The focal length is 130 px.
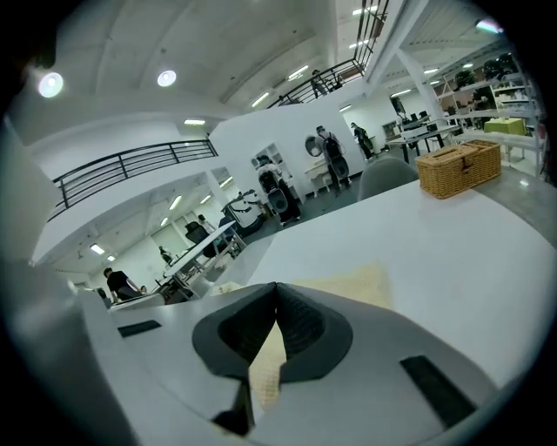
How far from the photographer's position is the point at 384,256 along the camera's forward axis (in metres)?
0.220

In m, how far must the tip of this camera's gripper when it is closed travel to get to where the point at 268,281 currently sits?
0.277

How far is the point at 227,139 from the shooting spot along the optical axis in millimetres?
3866

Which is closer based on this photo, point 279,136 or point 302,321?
point 302,321

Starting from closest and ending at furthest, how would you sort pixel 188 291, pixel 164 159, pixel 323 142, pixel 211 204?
pixel 188 291
pixel 323 142
pixel 164 159
pixel 211 204

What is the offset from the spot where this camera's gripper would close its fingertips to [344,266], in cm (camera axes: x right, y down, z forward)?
(15.3, 4.9, 15.8)

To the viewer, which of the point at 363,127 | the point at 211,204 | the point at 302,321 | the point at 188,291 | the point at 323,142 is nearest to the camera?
the point at 302,321

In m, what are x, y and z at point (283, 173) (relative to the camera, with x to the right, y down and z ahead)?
(0.144, -1.357, 3.726)

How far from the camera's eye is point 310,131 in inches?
120.61

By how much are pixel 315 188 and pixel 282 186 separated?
4.647 ft

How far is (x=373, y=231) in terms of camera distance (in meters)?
0.296

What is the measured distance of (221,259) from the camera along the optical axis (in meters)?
1.766

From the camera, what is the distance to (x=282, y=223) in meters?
2.833

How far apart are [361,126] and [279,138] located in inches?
150.41

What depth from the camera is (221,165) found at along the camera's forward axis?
14.067ft

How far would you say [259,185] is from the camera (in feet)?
13.732

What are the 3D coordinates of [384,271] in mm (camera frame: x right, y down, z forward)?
(195, 95, 194)

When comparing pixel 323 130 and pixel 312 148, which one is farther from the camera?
pixel 312 148

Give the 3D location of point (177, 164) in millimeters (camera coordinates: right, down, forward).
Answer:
(-2809, -1562, 2981)

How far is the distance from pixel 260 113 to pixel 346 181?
306.6 centimetres

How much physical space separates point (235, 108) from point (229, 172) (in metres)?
5.069

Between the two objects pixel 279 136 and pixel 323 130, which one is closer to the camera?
pixel 323 130

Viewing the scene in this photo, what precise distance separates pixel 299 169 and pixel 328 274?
370.3 cm

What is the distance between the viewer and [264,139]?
349.3 centimetres

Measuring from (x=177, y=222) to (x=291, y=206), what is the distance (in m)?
6.759

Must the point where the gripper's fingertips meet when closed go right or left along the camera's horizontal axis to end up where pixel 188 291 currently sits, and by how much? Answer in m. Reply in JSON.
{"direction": "left", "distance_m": 1.079}

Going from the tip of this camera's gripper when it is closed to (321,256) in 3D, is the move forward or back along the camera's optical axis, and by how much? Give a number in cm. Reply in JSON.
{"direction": "forward", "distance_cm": 22.6}
